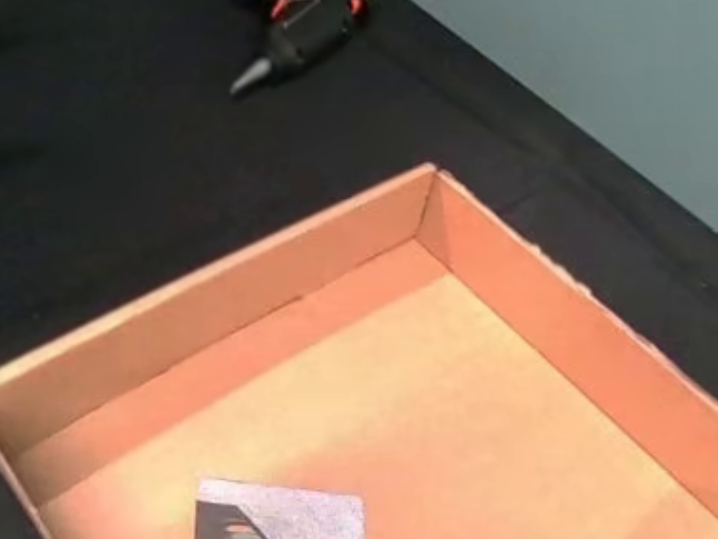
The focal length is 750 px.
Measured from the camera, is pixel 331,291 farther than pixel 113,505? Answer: yes
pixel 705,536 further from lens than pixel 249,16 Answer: no
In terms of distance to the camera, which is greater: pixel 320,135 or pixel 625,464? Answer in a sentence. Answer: That would be pixel 320,135.
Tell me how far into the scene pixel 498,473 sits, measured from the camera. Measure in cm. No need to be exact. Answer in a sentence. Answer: The depth is 27 cm.
